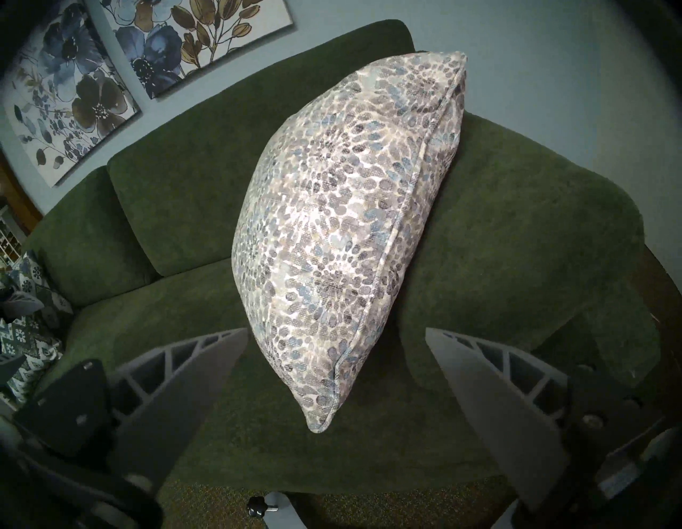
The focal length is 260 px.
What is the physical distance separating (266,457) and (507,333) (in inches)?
14.98

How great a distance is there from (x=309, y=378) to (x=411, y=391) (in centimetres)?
16.6

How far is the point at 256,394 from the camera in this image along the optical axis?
0.421 metres

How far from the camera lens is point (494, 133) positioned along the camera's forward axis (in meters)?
0.299

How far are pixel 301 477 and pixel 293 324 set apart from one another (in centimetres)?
27.0

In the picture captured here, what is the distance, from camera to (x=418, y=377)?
0.977ft

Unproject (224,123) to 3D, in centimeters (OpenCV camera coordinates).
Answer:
(-29.1, -36.2, 63.3)

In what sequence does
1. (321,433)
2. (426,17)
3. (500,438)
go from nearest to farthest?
(500,438) < (321,433) < (426,17)

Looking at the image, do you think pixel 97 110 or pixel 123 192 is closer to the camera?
pixel 123 192

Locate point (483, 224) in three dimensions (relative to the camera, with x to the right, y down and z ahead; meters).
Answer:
(0.145, -0.037, 0.244)

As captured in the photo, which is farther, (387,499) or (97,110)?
(97,110)

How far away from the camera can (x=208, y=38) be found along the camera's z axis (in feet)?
2.420

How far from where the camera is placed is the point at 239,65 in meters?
0.832

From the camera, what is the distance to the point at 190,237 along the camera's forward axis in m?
0.766

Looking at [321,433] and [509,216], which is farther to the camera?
[321,433]

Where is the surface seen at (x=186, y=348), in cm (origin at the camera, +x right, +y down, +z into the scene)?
(-4.9, 2.8, 8.0)

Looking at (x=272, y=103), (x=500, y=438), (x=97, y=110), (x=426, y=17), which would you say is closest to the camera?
(x=500, y=438)

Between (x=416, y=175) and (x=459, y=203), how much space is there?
0.065 meters

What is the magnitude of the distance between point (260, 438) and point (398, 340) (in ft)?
0.872

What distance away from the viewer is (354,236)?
256 millimetres

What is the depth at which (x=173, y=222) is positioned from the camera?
75.1 centimetres

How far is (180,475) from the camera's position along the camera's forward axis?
1.320 ft

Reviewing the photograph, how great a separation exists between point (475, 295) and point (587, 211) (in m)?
0.119
